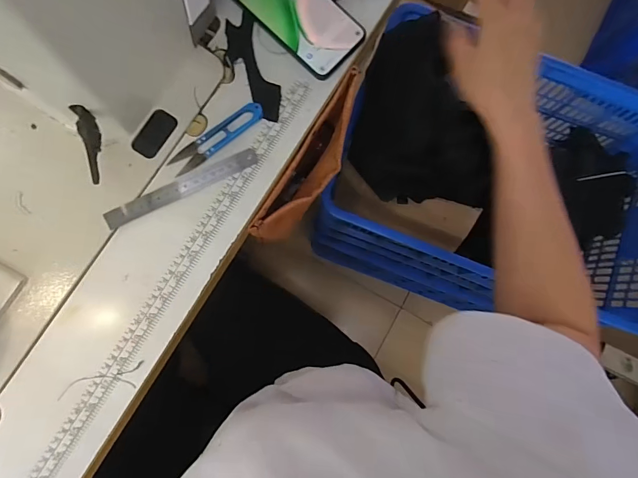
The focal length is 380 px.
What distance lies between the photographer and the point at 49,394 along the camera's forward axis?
370mm

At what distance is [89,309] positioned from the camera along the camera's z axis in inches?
15.16

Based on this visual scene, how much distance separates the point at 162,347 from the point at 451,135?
42.7 cm

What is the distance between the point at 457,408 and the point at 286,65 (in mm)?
380

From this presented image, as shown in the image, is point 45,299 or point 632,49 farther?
point 632,49

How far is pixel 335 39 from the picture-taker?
424mm

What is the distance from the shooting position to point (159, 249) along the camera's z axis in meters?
0.394

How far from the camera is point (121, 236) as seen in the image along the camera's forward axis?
0.394 metres

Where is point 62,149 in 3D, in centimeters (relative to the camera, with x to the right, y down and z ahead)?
(-26.6, -9.3, 39.0)

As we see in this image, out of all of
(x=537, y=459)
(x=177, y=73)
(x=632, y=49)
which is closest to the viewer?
(x=537, y=459)

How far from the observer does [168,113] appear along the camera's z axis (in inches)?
16.17

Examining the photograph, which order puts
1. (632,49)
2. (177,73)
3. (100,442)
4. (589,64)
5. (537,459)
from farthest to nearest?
(589,64) > (632,49) > (177,73) > (100,442) > (537,459)

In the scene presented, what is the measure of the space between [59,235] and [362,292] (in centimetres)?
91.6

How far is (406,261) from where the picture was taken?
0.820 meters

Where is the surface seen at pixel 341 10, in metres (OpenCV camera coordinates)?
(0.025, -0.260, 0.427)

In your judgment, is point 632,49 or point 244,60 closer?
point 244,60

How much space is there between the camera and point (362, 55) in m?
0.441

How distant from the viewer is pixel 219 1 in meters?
0.428

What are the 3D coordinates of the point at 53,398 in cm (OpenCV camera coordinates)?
(-25.9, 15.6, 36.8)

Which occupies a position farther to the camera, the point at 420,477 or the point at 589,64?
the point at 589,64

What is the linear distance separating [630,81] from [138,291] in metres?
1.512

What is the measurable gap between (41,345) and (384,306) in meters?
0.950

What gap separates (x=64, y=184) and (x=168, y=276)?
143mm
